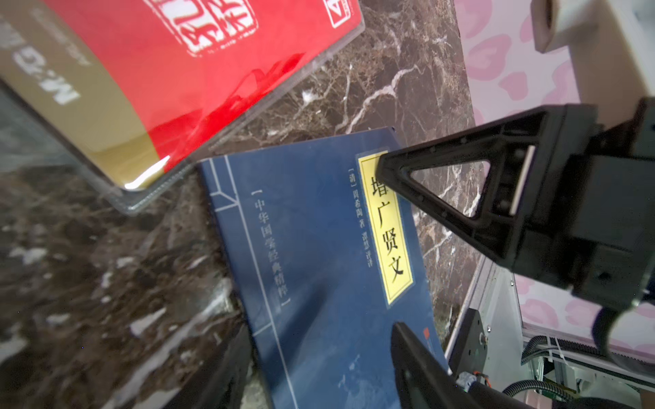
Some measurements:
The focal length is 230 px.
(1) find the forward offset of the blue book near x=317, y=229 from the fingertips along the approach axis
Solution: 3 cm.
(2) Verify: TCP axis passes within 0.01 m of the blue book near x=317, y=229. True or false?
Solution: false
